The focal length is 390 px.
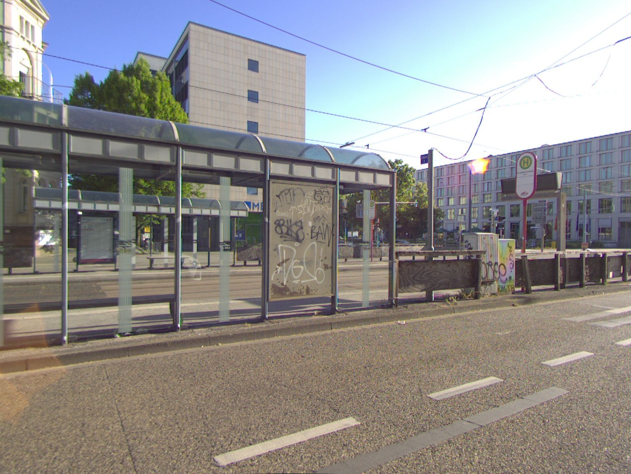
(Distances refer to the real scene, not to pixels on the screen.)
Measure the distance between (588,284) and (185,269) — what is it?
13086mm

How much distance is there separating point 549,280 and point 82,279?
14.8 metres

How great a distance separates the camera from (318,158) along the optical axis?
21.8 ft

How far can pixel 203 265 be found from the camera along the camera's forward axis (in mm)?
16424

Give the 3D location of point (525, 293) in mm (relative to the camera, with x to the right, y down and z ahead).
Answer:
(4989, 1293, 9542)

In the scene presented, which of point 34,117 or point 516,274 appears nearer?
point 34,117

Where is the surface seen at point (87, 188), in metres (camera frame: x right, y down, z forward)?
(-19.25, -3.95, 31.67)

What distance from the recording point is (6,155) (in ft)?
18.0

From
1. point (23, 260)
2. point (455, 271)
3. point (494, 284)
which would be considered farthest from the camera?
point (23, 260)

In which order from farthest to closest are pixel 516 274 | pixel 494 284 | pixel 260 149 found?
pixel 516 274
pixel 494 284
pixel 260 149

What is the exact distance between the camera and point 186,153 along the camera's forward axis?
17.6 ft

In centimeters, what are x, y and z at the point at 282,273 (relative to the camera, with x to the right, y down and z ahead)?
(-55, 56, 628)

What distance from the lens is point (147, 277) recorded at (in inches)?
518

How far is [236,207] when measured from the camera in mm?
17119

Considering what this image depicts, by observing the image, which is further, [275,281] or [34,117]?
[275,281]

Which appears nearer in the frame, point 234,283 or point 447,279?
point 447,279

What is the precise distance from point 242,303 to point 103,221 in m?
10.6

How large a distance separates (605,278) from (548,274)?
3.39m

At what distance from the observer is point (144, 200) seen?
48.2ft

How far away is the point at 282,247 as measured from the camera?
6334 mm

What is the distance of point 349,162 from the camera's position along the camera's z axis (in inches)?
276

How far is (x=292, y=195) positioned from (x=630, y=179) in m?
100

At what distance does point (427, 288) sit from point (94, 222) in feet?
42.2
